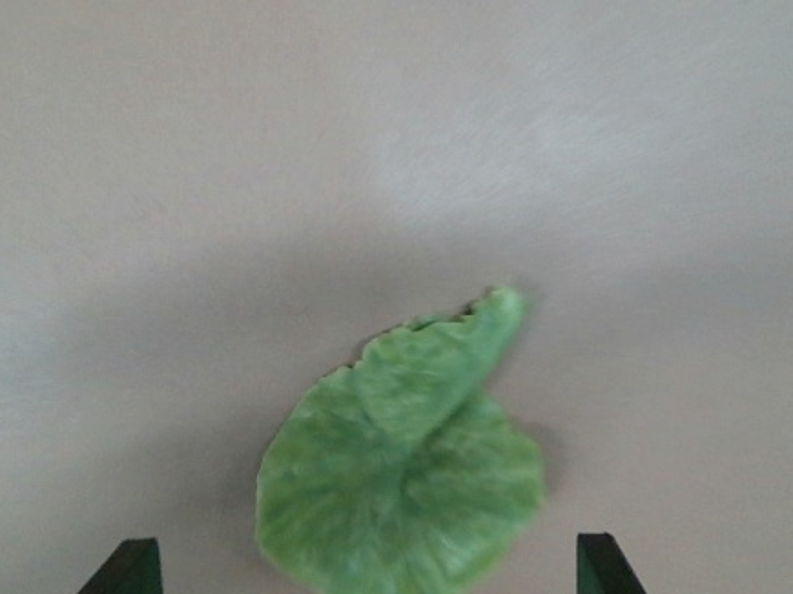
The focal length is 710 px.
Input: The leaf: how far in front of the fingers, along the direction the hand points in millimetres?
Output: 128
